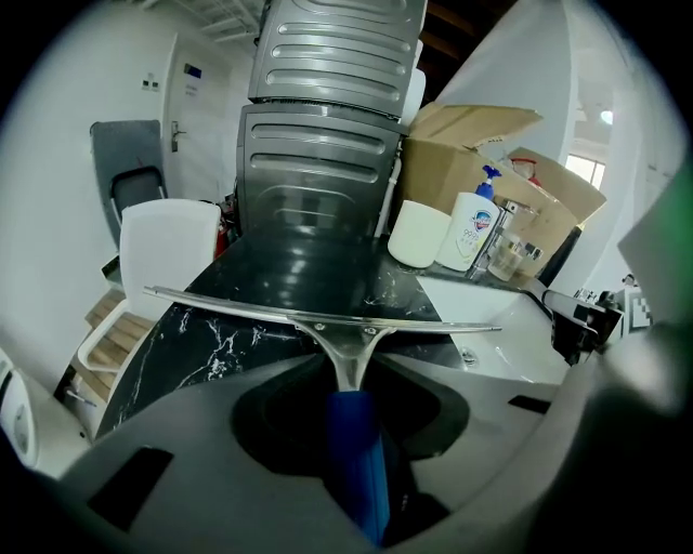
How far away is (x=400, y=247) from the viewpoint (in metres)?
0.257

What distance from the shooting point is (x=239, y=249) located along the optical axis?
0.219 meters

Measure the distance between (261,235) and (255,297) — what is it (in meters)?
0.159

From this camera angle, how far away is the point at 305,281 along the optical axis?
190mm

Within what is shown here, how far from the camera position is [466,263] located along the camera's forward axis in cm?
28.9

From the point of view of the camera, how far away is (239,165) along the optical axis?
43.1 cm

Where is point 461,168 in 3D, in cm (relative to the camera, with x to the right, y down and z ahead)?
(26.0, -24.6, 28.5)

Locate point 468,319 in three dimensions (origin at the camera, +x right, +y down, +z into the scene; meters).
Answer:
(0.181, 0.065, 0.207)

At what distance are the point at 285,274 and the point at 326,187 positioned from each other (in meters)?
0.426

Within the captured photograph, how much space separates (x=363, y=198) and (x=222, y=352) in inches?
22.20

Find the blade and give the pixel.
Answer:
(324, 317)

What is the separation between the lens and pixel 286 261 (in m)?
0.206

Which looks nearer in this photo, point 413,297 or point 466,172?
point 413,297

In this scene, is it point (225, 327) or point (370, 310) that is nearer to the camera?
point (225, 327)

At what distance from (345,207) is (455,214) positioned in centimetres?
38.4

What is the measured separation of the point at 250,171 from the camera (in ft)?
1.473

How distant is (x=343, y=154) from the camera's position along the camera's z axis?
441mm

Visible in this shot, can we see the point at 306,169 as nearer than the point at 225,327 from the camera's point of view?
No
